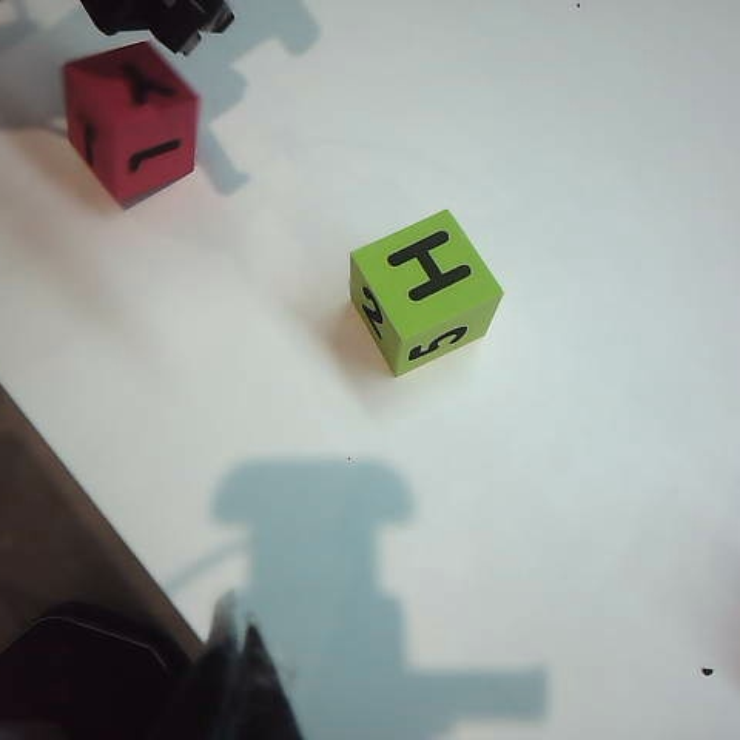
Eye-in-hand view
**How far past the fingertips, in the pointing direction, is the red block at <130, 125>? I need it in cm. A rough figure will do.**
30 cm

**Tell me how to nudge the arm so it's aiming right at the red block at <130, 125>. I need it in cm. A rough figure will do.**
8 cm left, 0 cm up

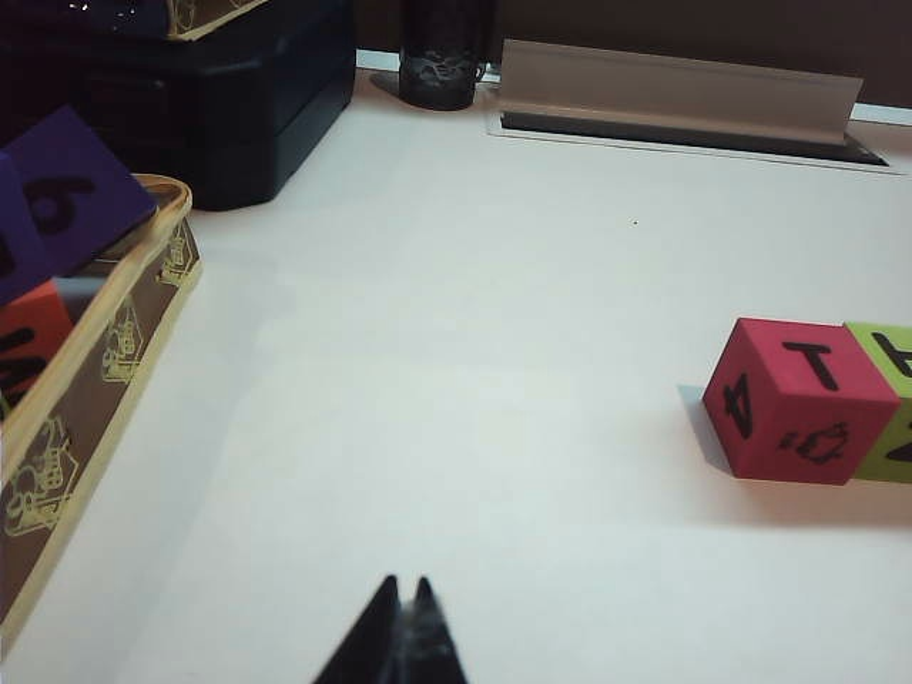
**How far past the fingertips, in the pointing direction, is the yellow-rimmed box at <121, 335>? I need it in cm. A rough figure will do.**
17 cm

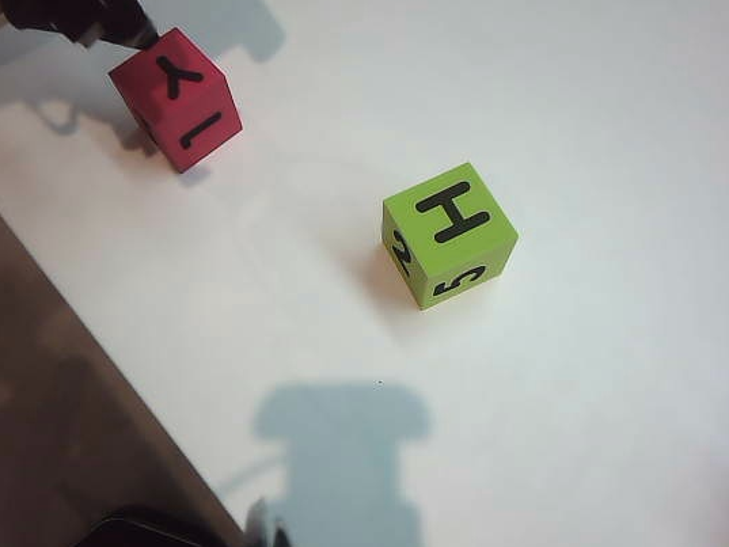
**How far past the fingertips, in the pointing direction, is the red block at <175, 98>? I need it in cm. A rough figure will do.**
30 cm

